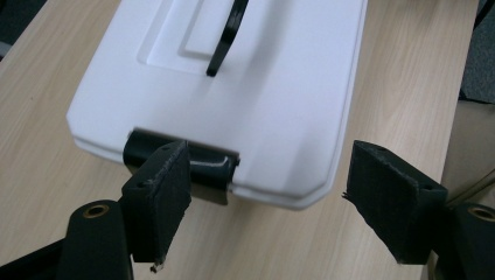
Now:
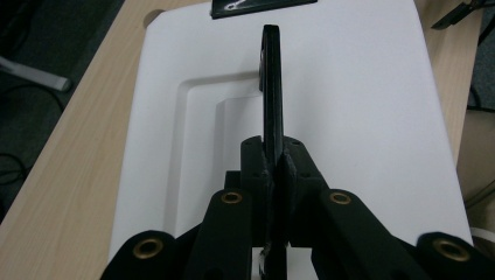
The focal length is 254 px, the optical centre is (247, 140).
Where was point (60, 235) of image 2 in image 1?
out of view
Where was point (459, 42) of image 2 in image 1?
[456, 12]
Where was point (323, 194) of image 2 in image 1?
on the gripper
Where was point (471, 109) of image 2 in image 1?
[464, 97]
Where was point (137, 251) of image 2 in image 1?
on the gripper
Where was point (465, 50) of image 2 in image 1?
[463, 21]
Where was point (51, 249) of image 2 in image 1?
out of view
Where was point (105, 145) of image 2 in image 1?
[43, 109]
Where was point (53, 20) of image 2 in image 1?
out of view
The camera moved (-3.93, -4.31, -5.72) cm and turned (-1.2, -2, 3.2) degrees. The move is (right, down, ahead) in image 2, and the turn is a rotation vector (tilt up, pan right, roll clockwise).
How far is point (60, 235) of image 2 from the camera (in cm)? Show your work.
Match in image 1: out of view, so can't triangulate
Estimated depth ≈ 38.9 cm
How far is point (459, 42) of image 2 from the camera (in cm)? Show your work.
Match in image 1: (456, 12)
Lens distortion: small
With the camera's turn undone = (456, 12) rotated by (1.2, 2, -3.2) degrees = (466, -11)
Shift in y = -11 - 42 = -53 px
Pixels from centre = -11 - 140 = -151 px
Depth = (focal length * move down - pixels from centre * move ahead) / shift = (254 * (-4.31) - (-151) * (-5.72)) / (-53) = (-1094.74 - 863.72) / (-53) = -1958.46 / (-53) = 37.0 cm
